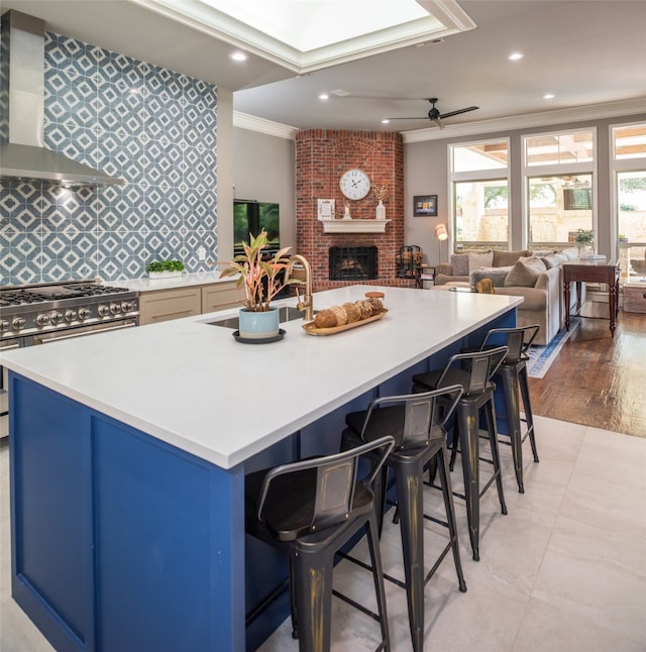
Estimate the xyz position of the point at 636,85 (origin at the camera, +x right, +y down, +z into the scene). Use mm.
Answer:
(4022, -3090, 6309)

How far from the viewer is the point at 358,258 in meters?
8.95

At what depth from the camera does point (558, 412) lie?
3.47 metres

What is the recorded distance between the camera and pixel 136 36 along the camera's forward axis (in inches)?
143

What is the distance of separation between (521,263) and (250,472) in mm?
4656

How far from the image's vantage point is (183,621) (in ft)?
3.67

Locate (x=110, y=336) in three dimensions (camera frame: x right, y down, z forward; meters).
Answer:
(-0.85, 0.04, 1.98)

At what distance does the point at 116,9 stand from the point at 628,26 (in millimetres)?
4368

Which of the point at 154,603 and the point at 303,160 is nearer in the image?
the point at 154,603

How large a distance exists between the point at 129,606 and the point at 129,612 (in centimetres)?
2

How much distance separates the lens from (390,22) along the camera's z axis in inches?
173

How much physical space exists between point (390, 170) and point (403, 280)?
197 centimetres

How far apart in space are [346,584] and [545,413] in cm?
226

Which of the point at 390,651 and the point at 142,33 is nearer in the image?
the point at 390,651

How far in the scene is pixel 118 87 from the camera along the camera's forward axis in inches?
157

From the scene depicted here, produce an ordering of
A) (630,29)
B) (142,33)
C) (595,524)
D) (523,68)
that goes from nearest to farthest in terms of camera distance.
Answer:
(595,524) < (142,33) < (630,29) < (523,68)

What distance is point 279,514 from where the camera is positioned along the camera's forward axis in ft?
3.82

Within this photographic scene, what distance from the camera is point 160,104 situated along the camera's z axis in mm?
4320

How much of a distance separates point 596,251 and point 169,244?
21.8ft

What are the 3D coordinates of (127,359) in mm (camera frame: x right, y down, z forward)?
(-638, 110, 1605)

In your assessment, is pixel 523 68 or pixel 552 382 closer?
pixel 552 382

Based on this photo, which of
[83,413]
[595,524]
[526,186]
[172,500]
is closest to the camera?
[172,500]

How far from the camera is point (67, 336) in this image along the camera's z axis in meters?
3.17
